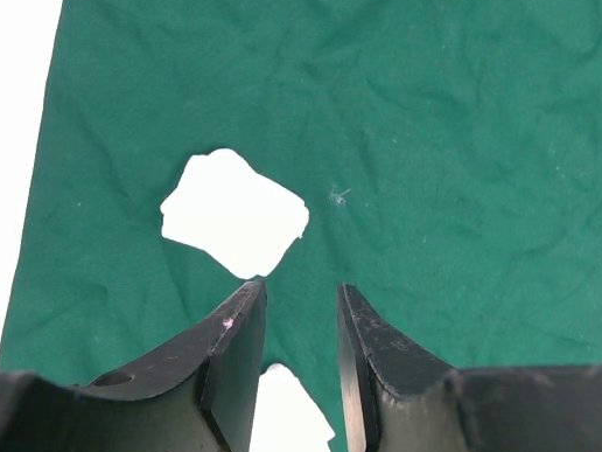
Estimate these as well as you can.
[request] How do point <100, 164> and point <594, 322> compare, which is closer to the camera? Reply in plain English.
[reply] Between point <100, 164> and point <594, 322>, the one that comes first in depth is point <100, 164>.
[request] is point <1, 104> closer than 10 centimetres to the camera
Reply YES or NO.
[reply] NO
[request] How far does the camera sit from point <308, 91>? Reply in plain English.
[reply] Point <308, 91> appears at a camera distance of 24.9 centimetres.
